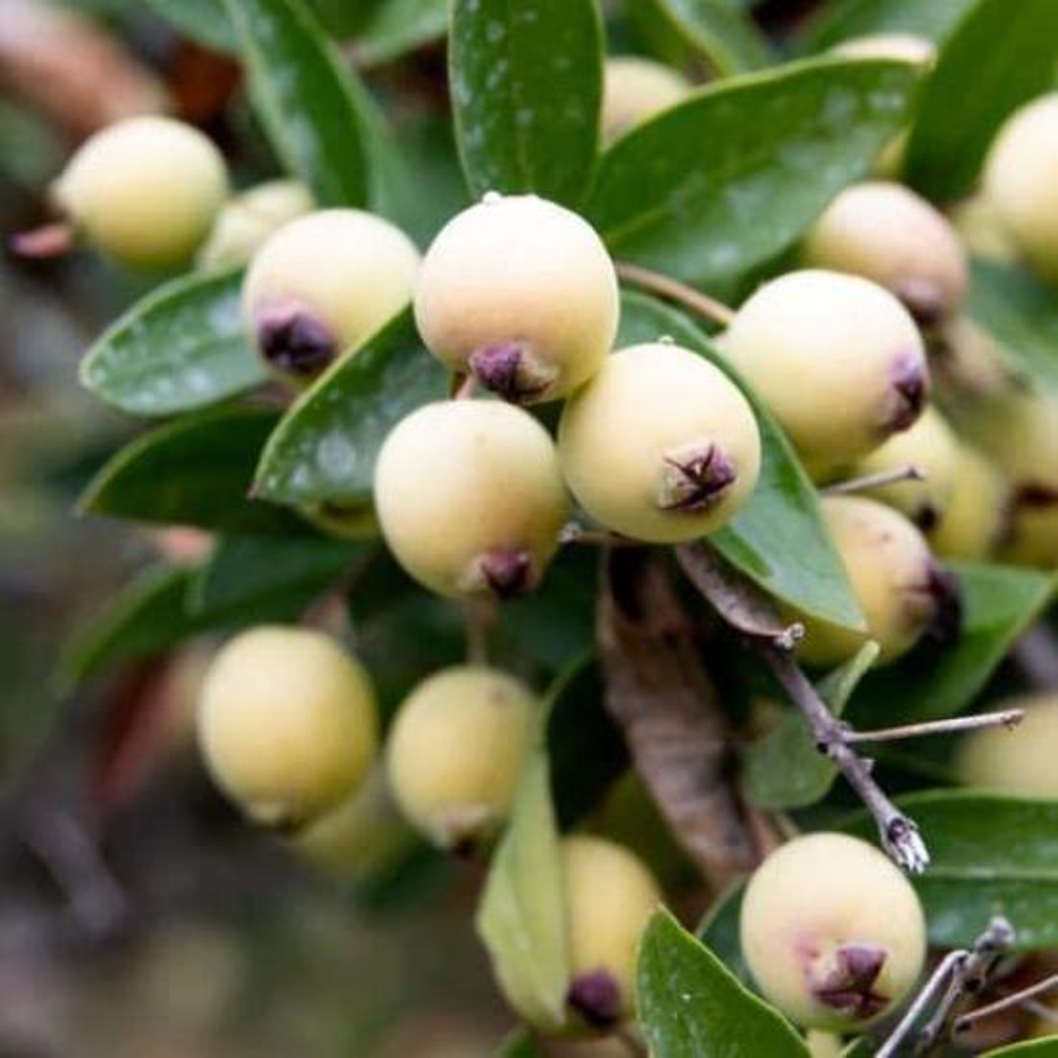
lens-to-surface at 658,635 distance - 0.166 meters
lens-to-green leaf at 774,504 distance - 0.156 meters
lens-to-pale yellow fruit at 518,297 distance - 0.142 meters
lens-to-surface at 576,789 distance - 0.174 meters
lens-to-brown stem at 676,293 distance - 0.166 meters
lens-to-thin twig at 937,728 distance - 0.145 meters
farther target (the dark purple calyx at 510,372, the surface at 201,331) - The surface at 201,331
